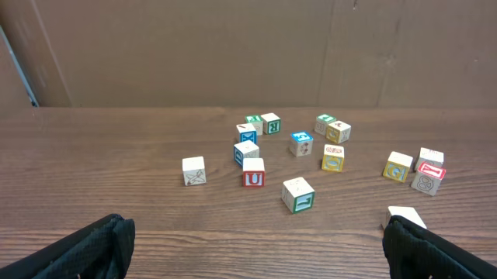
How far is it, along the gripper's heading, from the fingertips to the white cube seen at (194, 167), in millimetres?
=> 232
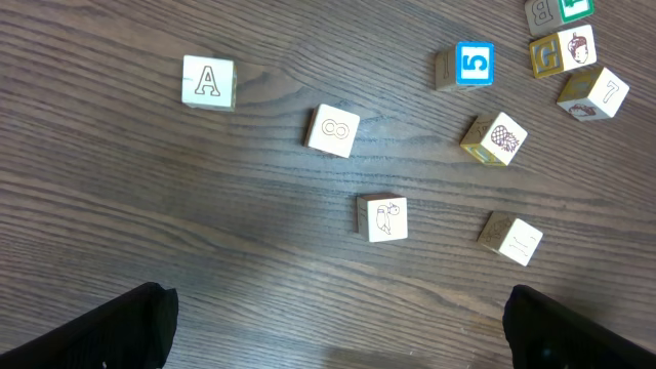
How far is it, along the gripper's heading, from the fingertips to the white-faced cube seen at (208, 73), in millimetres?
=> 147
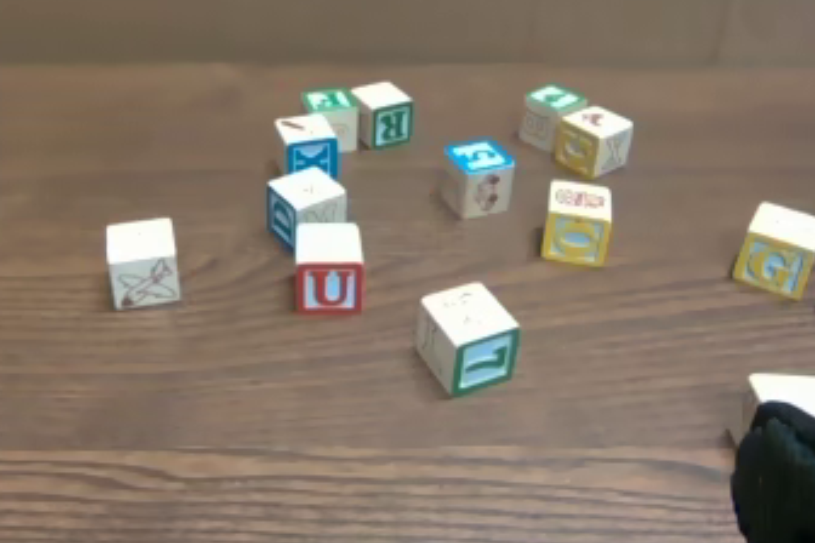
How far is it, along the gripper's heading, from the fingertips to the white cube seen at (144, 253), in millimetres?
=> 232
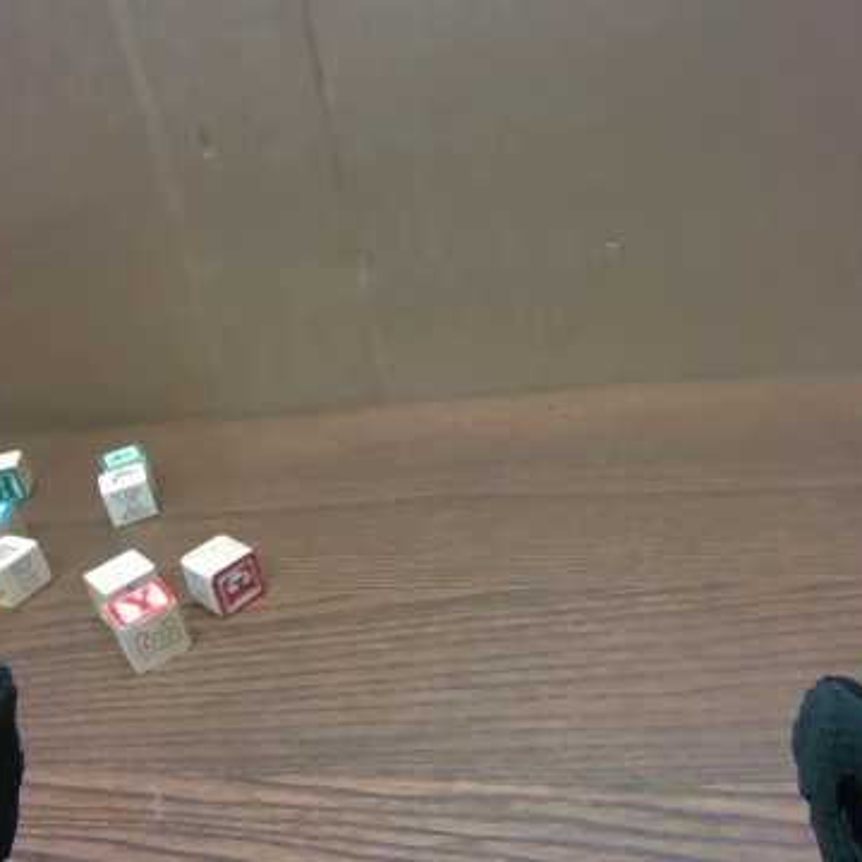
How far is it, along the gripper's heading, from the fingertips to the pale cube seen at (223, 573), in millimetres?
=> 271
